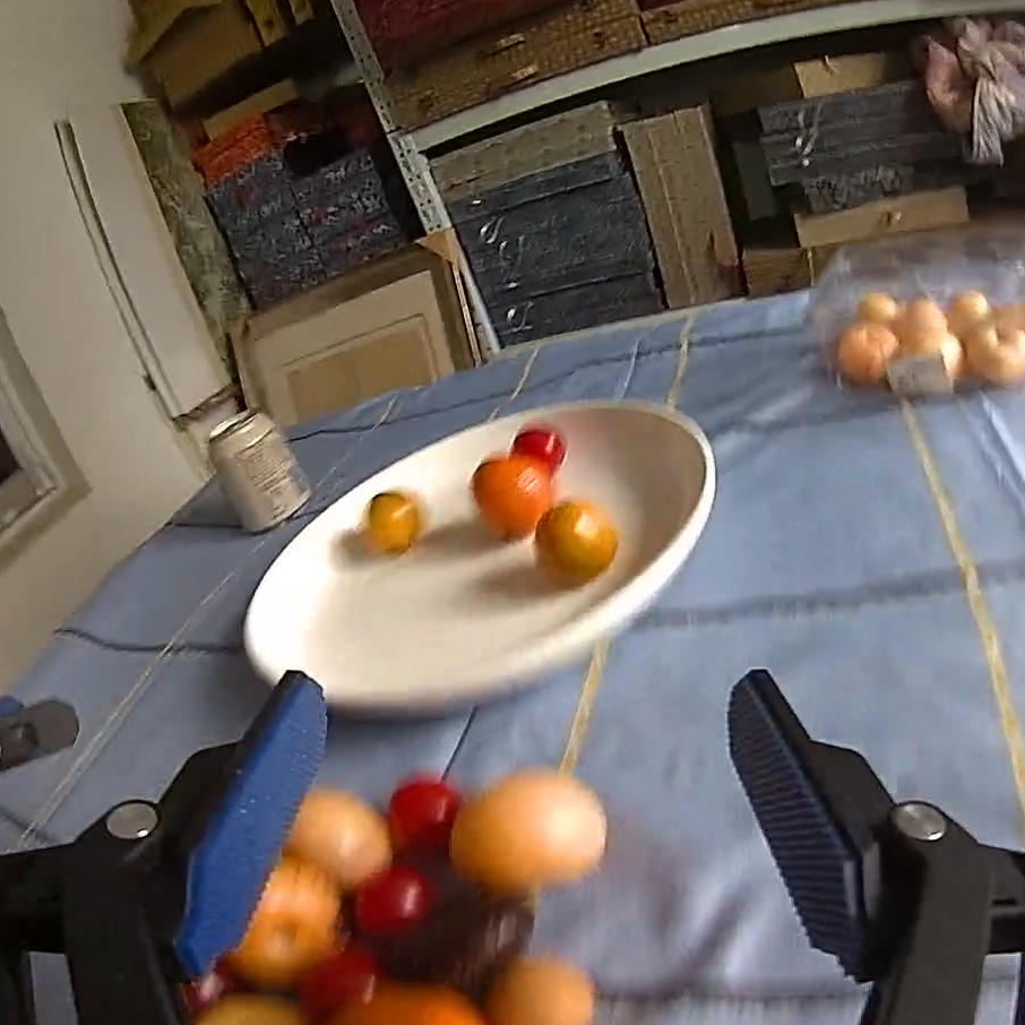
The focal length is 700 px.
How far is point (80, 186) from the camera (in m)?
1.281
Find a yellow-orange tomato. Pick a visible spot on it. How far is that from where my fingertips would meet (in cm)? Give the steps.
Where the fingertips would meet: at (530, 697), depth ≈ 12.9 cm
Yellow-orange tomato: at (576, 540), depth ≈ 31.5 cm
Ahead = object depth - fingertip depth = 31.5 - 12.9 = 18.6 cm
Right of the fingertips ≈ 2.2 cm
Down from the fingertips ≈ -2.1 cm
Total distance = sqrt(ahead^2 + right^2 + down^2) = sqrt(18.6^2 + 2.2^2 + (-2.1)^2) = 18.8 cm
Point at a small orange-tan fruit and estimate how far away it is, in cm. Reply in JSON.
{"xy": [864, 351], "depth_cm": 39.9}
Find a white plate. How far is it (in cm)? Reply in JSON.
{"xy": [450, 621], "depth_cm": 34.3}
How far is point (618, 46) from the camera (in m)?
1.083
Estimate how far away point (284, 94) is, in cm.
147.2
